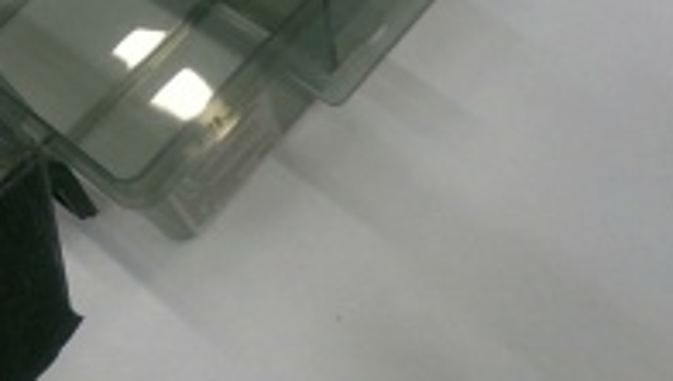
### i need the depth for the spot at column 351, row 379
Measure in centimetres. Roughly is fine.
Approximately 18 centimetres.

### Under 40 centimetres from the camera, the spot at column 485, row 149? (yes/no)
Yes.

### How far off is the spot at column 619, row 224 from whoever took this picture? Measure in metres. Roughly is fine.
Approximately 0.18 metres.

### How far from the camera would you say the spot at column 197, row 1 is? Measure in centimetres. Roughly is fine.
Approximately 22 centimetres.

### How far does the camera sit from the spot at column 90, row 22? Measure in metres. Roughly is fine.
Approximately 0.22 metres.

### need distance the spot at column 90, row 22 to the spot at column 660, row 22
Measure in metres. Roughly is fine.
Approximately 0.16 metres.

